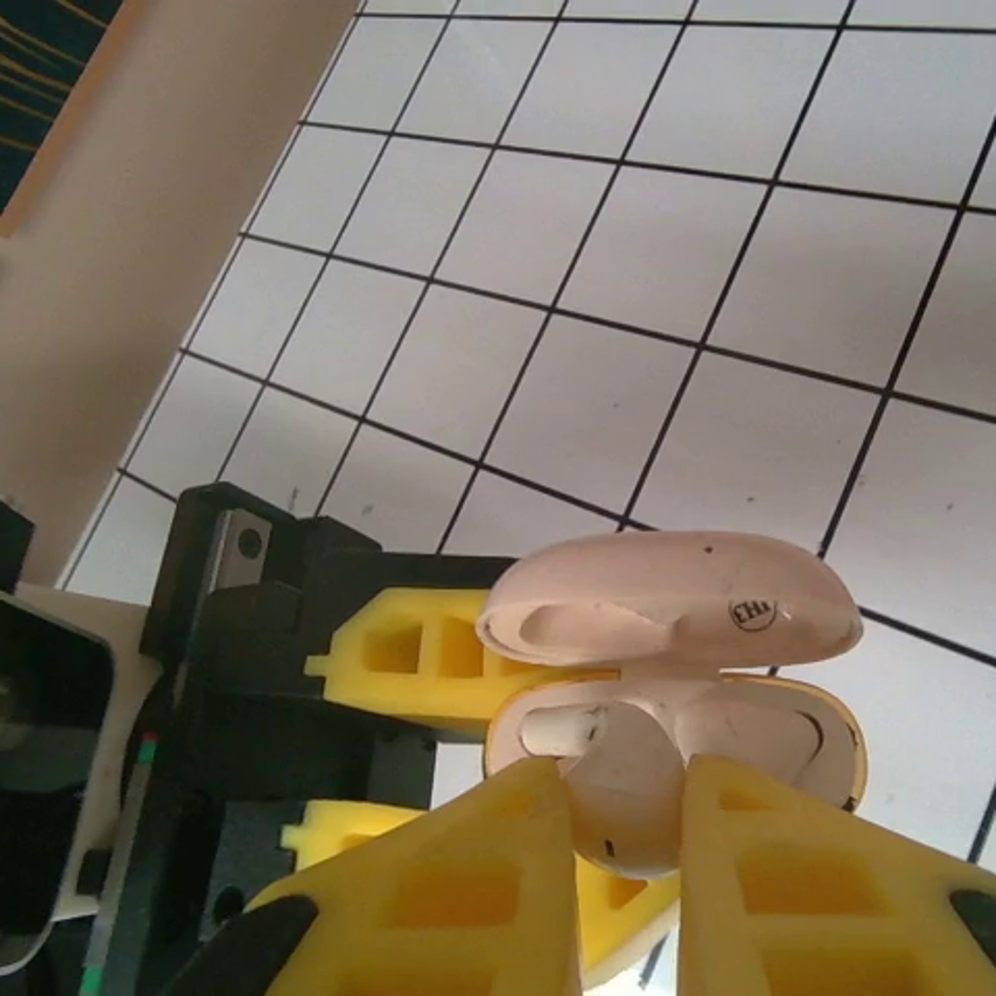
aim check on the charging case at (x=671, y=665), tolerance 2 cm
Yes.
Along the approach direction, how far is the charging case at (x=671, y=665) past the fingertips? Round it.
3 cm.
